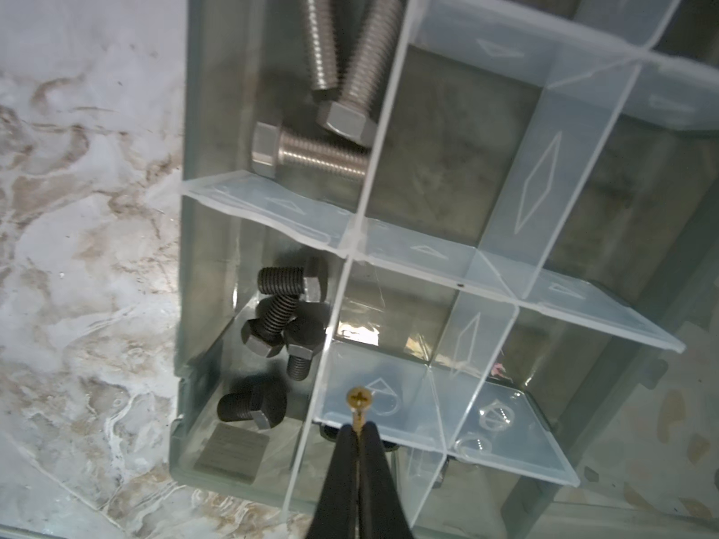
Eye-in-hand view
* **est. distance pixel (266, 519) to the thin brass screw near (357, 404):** 22.4 cm
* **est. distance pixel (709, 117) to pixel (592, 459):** 20.5 cm
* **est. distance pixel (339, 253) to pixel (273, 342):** 8.5 cm
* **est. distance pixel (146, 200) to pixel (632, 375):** 24.5 cm
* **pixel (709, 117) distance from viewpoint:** 10.6 cm
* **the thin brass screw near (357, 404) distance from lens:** 10.7 cm
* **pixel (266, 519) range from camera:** 25.4 cm
